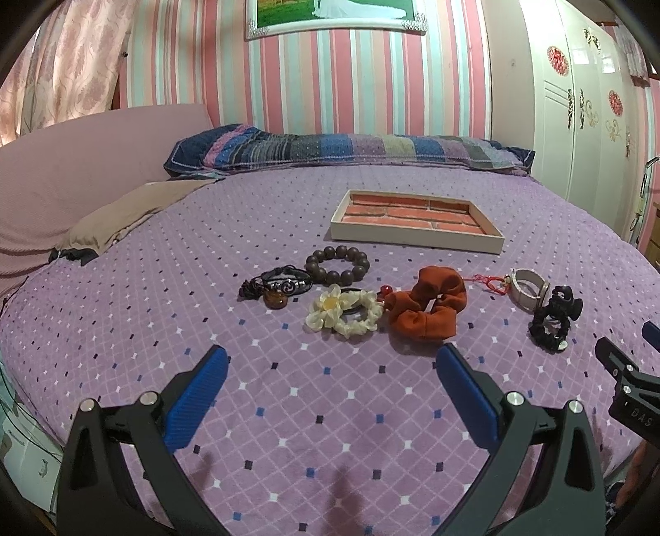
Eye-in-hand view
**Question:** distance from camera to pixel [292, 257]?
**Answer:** 40.9 cm

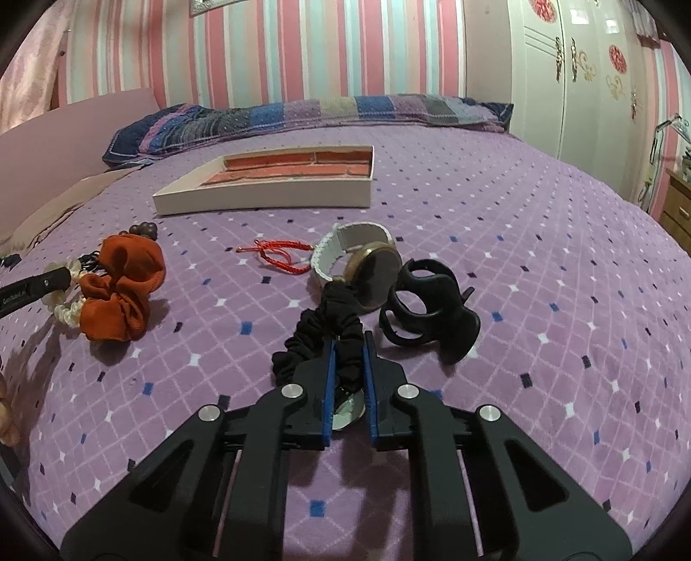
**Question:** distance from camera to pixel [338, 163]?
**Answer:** 48.4 cm

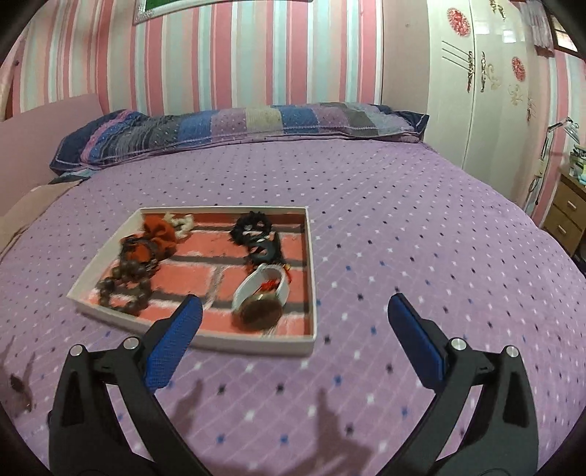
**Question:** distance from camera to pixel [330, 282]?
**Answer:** 28.1 cm

